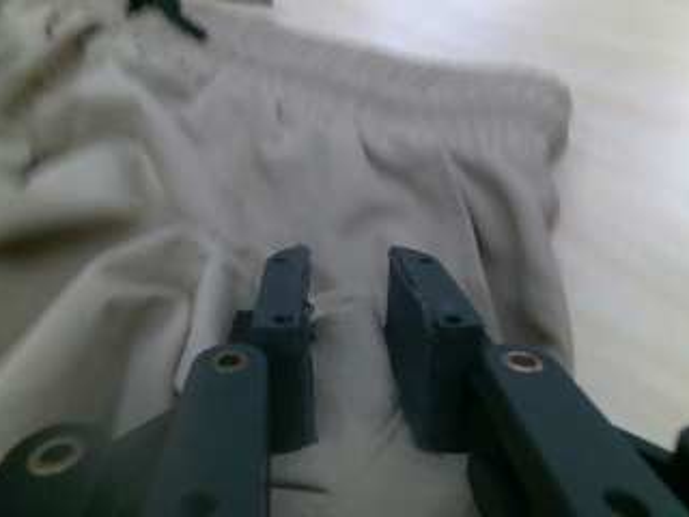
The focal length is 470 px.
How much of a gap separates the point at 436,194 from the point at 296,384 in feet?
0.376

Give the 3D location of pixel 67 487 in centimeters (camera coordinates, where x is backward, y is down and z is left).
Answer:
(-5.0, 2.6, 3.1)

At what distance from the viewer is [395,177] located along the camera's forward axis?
0.181 metres

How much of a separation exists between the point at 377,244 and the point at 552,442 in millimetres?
111

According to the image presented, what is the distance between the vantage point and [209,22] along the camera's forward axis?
23.5 centimetres

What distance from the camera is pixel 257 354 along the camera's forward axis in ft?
0.232

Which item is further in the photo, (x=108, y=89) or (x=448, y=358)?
(x=108, y=89)

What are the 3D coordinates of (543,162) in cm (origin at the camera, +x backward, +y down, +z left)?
(-18.0, -3.6, -7.4)

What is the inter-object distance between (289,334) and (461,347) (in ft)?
0.093

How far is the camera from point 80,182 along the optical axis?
0.173m

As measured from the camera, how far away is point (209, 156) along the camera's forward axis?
0.186 metres

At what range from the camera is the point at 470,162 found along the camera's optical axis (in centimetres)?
17.8

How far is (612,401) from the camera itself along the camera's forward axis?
143mm

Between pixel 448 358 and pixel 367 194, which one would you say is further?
pixel 367 194

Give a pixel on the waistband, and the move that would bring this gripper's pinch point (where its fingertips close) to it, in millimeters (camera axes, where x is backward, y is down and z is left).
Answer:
[392,98], offset (-87, -74, -20)

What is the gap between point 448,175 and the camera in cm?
17.5

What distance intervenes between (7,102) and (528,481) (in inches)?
10.04
